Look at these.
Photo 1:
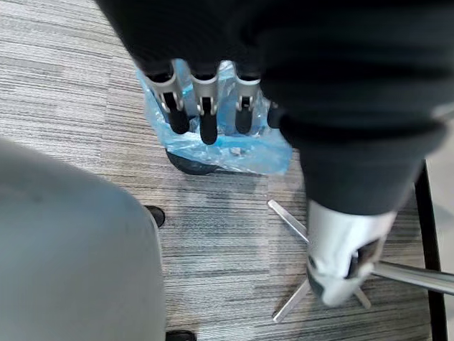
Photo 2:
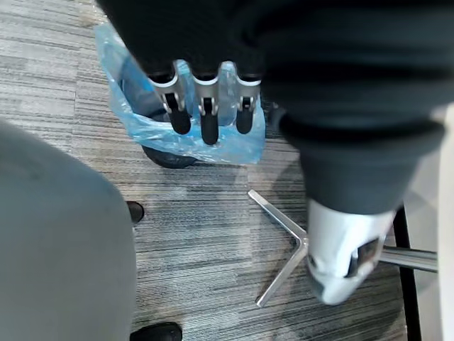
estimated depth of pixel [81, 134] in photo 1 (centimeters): 55
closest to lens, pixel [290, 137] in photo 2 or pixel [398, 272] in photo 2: pixel [290, 137] in photo 2
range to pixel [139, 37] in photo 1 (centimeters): 7
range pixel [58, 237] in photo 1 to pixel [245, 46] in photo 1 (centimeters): 10
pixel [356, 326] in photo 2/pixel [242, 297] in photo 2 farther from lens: pixel [356, 326] in photo 2
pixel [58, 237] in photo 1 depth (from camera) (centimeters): 9
